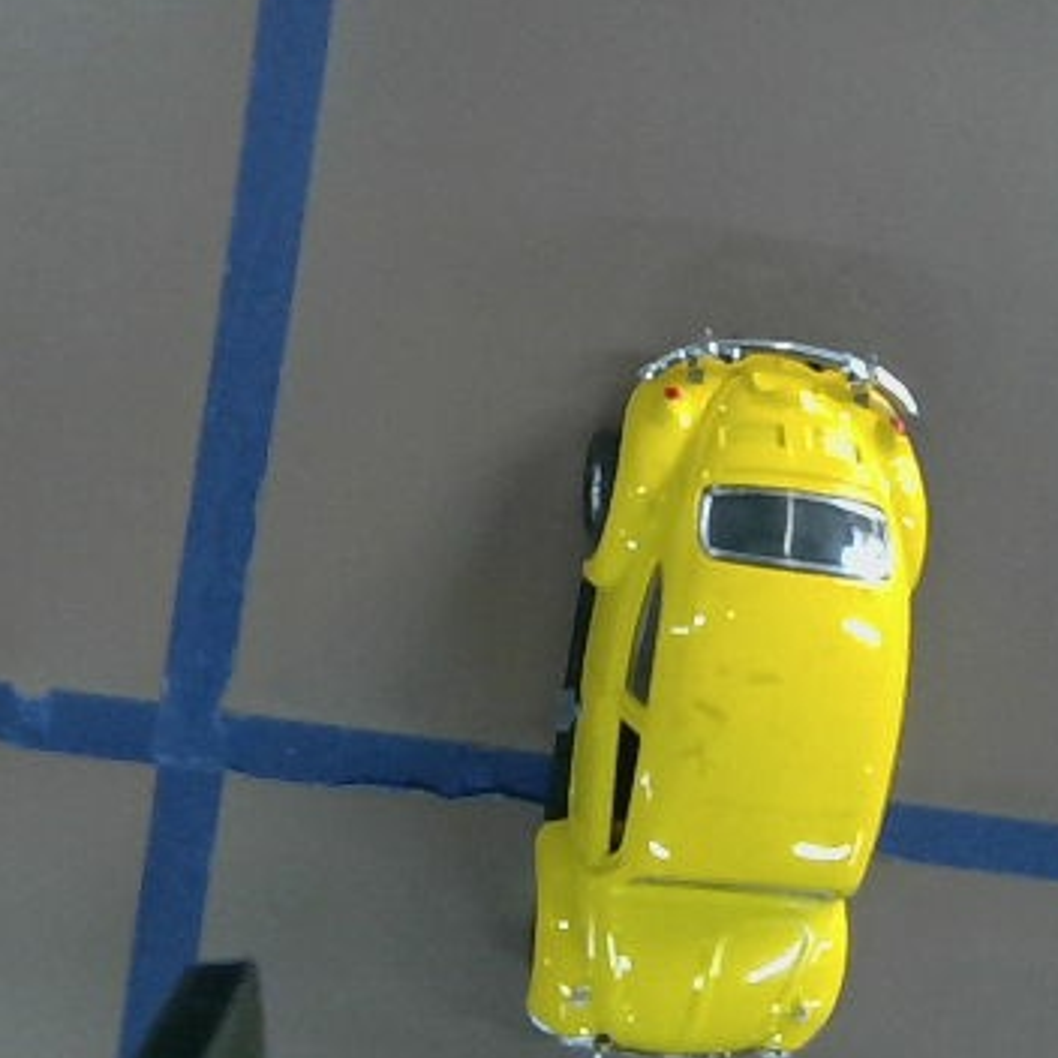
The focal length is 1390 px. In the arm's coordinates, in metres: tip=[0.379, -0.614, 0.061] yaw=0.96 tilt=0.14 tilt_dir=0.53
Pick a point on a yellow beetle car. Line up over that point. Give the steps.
Yellow beetle car: at (752, 497)
Going straight down, the gripper lands at: (635, 878)
Error right in the picture ≈ 0.017 m
Error up in the picture ≈ 0.052 m
Picture right, in the arm's axes = (cos(yaw), sin(yaw)) = (cos(0.96), sin(0.96)) = (0.574, 0.819)
Picture up, in the arm's axes = (-sin(yaw), cos(yaw)) = (-0.819, 0.574)
Move = error right * picture right + error up * picture up = 0.017 * (0.574, 0.819) + 0.052 * (-0.819, 0.574) = (-0.033, 0.044) m
Goal = tip + move = (0.379, -0.614) + (-0.033, 0.044) = (0.346, -0.570) m
Distance to move = sqrt((-0.033)^2 + 0.044^2) = 0.055 m
Lined up already (within 0.02 m)? 0.055 >= 0.02, so no
